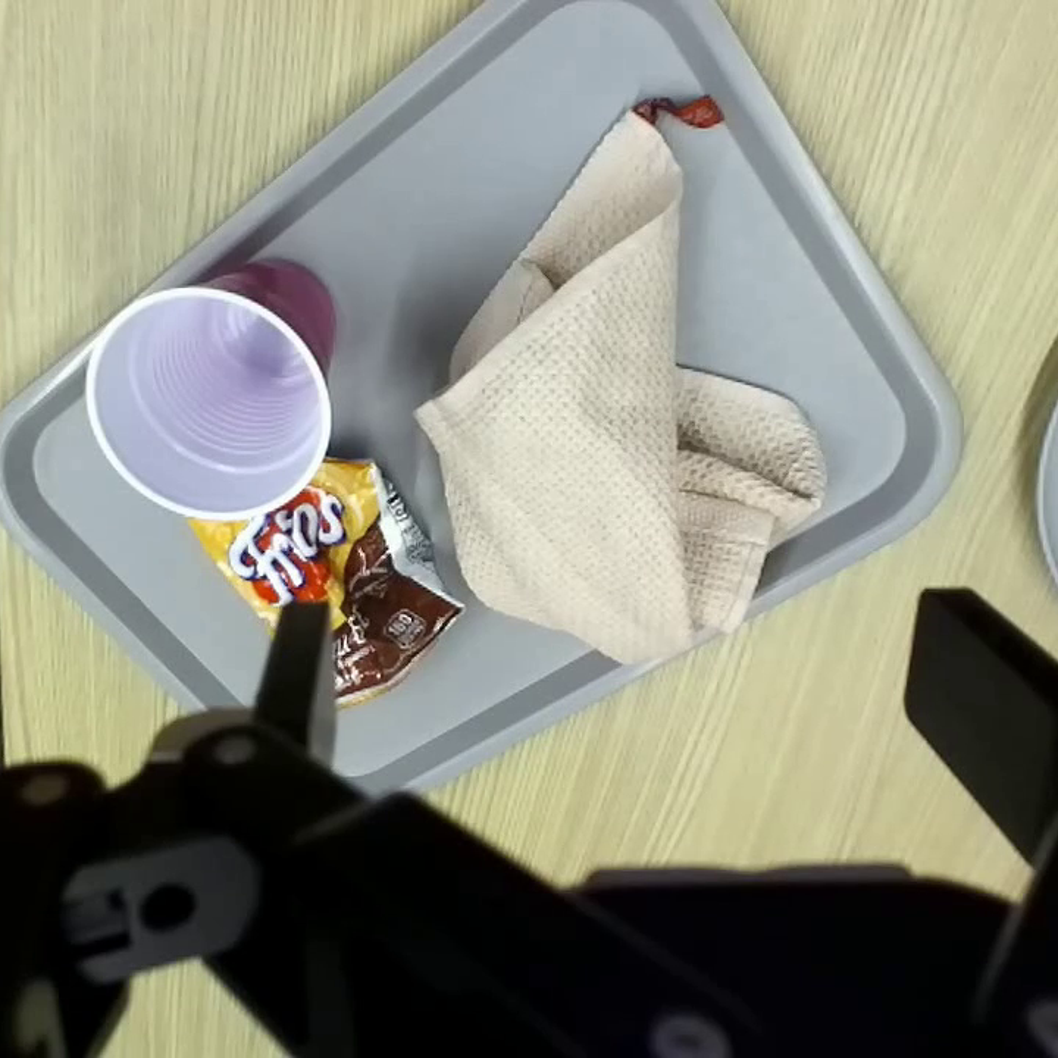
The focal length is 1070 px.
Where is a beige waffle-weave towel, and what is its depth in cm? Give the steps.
Location: (629, 465)
Endpoints: (516, 261), (703, 632)
Apparent span = √((703 - 516)² + (632 - 261)²) = 415 px
Physical span ≈ 18.6 cm
Depth = focal length · physical span / apparent span = 1070 · 18.6 / 415 = 48.0 cm
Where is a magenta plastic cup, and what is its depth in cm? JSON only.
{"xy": [206, 369], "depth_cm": 48.9}
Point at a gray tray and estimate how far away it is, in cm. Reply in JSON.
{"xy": [407, 207], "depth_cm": 47.6}
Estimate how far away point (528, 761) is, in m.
0.612
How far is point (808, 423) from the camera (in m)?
0.500
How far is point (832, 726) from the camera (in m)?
0.579
